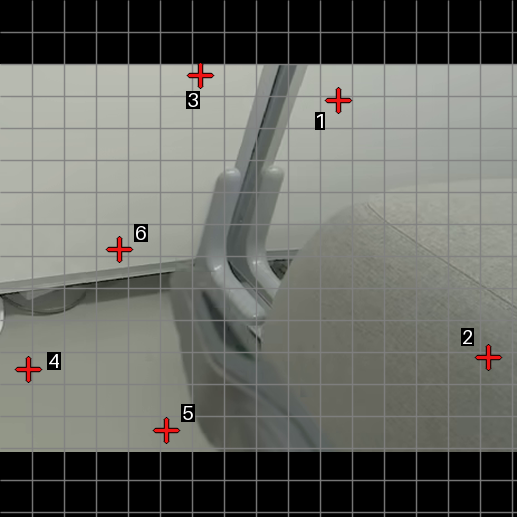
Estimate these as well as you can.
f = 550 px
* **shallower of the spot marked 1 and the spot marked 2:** The spot marked 2
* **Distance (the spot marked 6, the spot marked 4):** 22cm
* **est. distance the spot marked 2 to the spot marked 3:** 46cm
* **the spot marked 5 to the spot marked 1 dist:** 54cm
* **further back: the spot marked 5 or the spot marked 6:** The spot marked 6
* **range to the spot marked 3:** 71cm
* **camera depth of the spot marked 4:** 69cm
